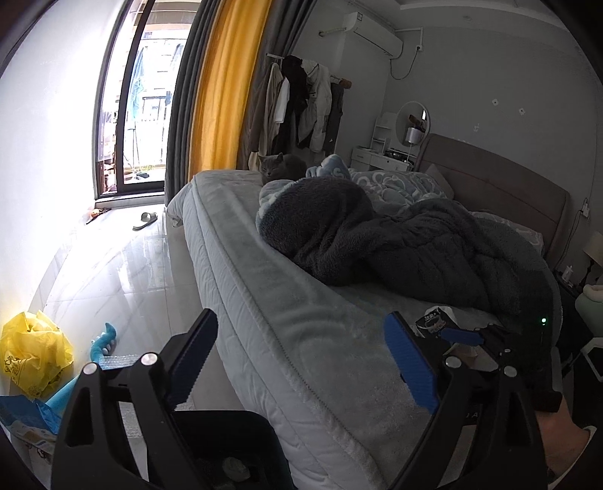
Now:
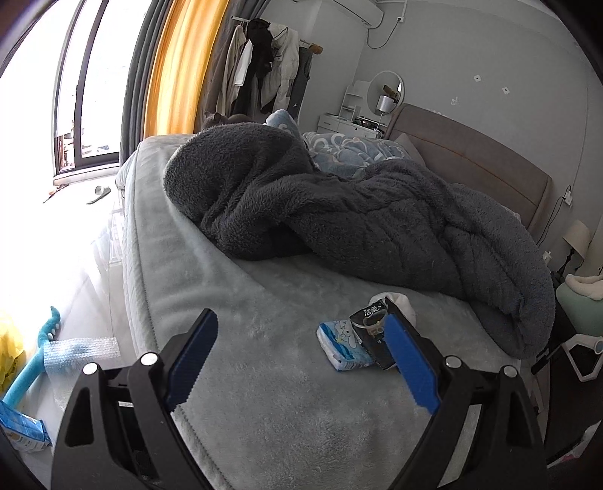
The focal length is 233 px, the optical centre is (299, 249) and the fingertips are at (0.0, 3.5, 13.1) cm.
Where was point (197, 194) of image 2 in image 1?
[294, 234]
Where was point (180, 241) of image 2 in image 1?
[278, 271]
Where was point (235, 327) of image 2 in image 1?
[342, 332]
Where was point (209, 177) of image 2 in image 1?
[306, 221]
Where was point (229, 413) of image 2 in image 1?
[350, 387]
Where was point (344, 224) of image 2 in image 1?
[404, 257]
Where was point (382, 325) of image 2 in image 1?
[437, 326]
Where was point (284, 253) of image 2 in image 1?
[359, 280]
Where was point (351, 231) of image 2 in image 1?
[409, 263]
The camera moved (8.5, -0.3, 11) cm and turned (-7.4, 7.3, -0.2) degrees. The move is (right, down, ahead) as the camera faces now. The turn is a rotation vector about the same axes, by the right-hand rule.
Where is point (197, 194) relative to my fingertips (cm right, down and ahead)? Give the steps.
Same point in image 1: (294, 234)
Lens distortion: too large to triangulate
Depth ≈ 30.8 cm
Right of the camera ≈ -14.9 cm
Down from the camera ≈ -8.1 cm
Offset = (right, down, depth) - fingertips = (-14.9, -8.1, 30.8) - (0.0, 3.5, 13.1) = (-14.9, -11.6, 17.7) cm
Is that point where the fingertips would close? no
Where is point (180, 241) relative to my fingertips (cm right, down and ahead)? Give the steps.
Same point in image 1: (278, 271)
Lens distortion: too large to triangulate
Depth ≈ 31.4 cm
Right of the camera ≈ -17.8 cm
Down from the camera ≈ -1.2 cm
Offset = (right, down, depth) - fingertips = (-17.8, -1.2, 31.4) - (0.0, 3.5, 13.1) = (-17.8, -4.7, 18.3) cm
Is that point where the fingertips would close? no
